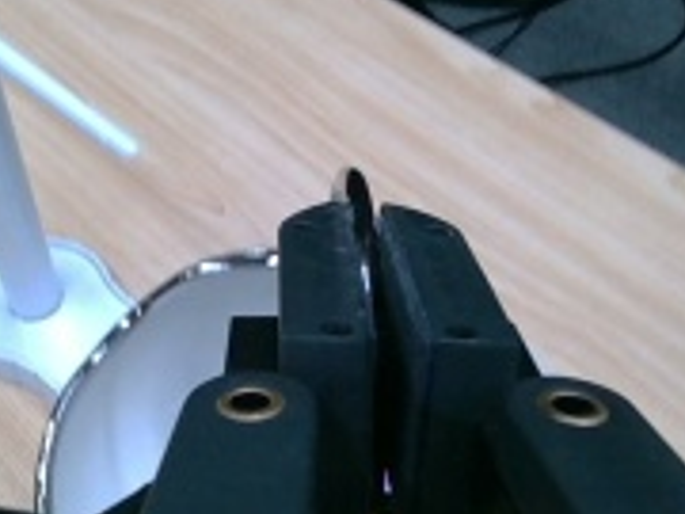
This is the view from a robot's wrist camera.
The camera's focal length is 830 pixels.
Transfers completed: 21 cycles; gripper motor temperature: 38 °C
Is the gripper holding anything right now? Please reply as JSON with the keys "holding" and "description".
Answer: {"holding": true, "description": "a thin object with a rounded, shiny tip, pinched between the two black jaws"}
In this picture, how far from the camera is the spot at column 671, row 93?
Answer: 1479 mm
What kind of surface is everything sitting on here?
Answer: A light wood-grain tabletop
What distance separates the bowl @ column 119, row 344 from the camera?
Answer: 216 mm
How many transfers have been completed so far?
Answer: 21 cycles
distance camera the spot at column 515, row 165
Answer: 391 mm
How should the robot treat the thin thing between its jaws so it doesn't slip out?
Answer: Keep a steady grip and move slowly
